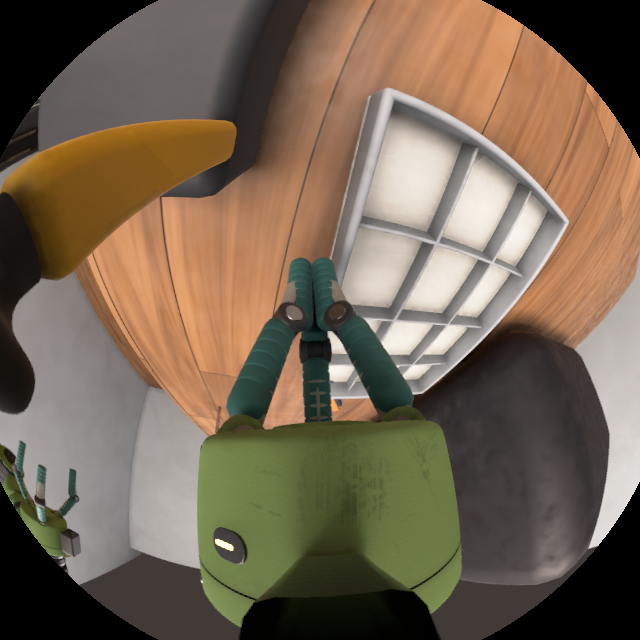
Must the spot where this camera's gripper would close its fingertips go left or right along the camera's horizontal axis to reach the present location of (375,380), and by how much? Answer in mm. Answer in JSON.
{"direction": "right", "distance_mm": 23}

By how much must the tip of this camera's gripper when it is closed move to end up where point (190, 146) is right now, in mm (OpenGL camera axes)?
(-26, 17, 96)

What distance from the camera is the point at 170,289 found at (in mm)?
219

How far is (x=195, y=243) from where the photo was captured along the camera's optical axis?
18.0 cm

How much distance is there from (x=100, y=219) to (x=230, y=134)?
6.3 centimetres

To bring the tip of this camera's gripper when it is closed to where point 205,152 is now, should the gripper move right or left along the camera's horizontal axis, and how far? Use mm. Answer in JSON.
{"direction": "left", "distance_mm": 27}

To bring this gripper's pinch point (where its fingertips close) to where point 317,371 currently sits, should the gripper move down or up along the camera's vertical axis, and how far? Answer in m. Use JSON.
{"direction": "down", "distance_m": 0.049}

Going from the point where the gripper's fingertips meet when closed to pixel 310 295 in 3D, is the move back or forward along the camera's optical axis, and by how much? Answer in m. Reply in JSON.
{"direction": "back", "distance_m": 0.020}

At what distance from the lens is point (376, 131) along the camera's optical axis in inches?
3.52

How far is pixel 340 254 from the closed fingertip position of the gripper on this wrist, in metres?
0.05

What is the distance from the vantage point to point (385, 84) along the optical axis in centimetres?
8.4

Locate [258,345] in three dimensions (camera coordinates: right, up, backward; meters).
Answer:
(-0.022, -0.009, -0.076)

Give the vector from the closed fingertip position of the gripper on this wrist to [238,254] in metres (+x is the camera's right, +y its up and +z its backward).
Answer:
(-0.076, 0.041, -0.069)

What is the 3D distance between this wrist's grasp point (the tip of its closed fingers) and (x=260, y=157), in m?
0.11

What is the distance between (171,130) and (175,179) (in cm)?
1.2

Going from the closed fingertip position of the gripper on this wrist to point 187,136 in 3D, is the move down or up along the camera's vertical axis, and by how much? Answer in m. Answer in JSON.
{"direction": "up", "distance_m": 0.017}

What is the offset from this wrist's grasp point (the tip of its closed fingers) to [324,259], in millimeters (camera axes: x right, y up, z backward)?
(7, 12, 4)

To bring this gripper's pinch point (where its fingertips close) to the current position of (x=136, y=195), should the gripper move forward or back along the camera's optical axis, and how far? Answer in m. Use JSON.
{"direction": "back", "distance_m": 0.105}

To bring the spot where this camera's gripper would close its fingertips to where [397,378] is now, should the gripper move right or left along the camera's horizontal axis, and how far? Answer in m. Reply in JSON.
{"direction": "right", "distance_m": 0.030}

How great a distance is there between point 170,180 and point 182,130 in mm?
12
